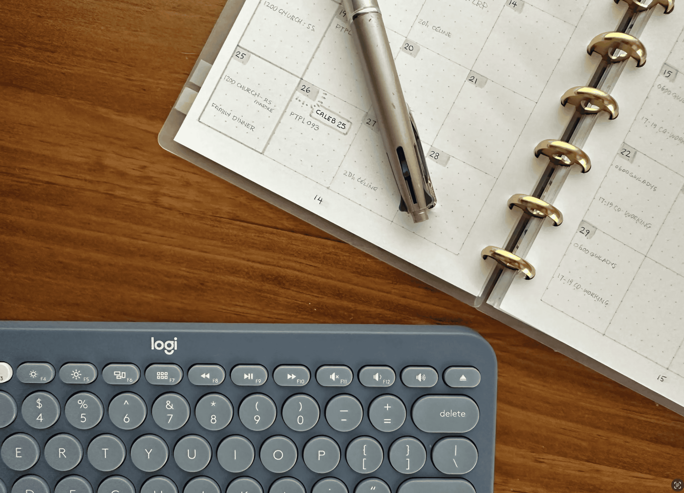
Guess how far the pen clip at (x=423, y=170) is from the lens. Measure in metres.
0.268m.
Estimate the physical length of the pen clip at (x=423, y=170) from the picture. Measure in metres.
0.046m.
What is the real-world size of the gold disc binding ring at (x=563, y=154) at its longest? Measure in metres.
0.025m.
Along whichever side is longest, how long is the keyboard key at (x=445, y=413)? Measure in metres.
0.028m.
